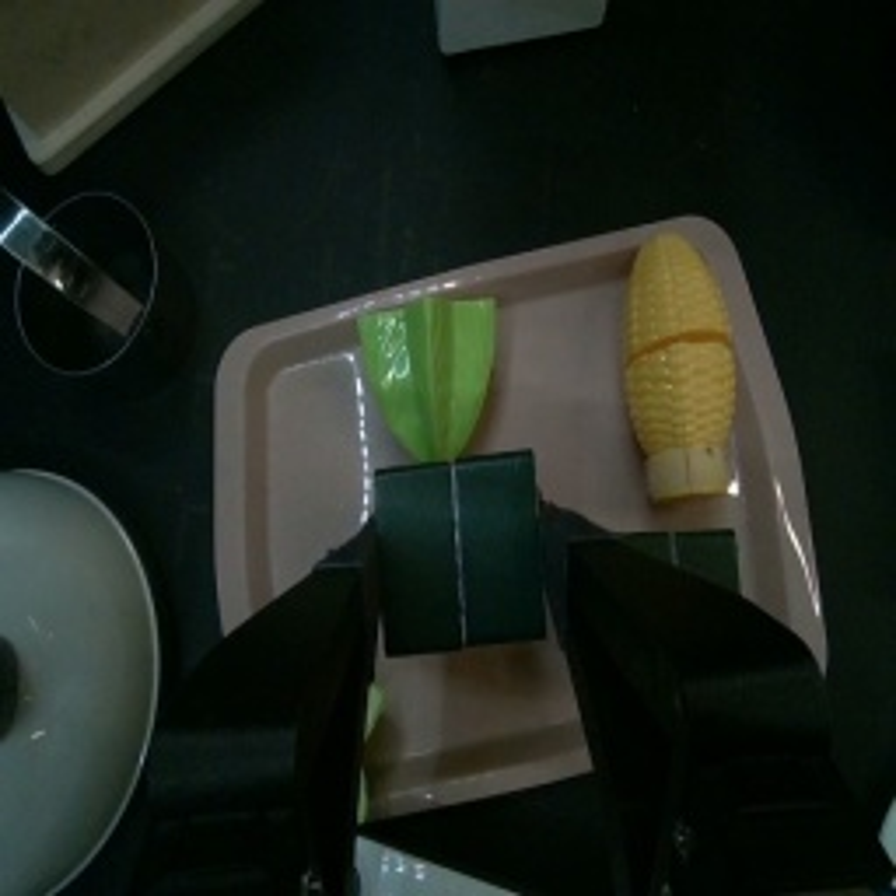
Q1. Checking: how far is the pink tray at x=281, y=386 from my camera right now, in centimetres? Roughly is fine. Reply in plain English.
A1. The pink tray at x=281, y=386 sits 25 cm from the camera.

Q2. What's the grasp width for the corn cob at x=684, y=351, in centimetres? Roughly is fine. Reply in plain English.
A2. The width across the corn cob at x=684, y=351 works out to 4 cm.

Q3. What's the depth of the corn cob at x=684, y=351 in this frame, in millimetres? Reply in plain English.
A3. The camera sees the corn cob at x=684, y=351 at a depth of 210 mm.

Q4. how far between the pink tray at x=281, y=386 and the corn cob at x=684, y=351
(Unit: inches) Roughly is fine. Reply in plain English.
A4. Measured point to point, the pink tray at x=281, y=386 and the corn cob at x=684, y=351 are 7 in apart.

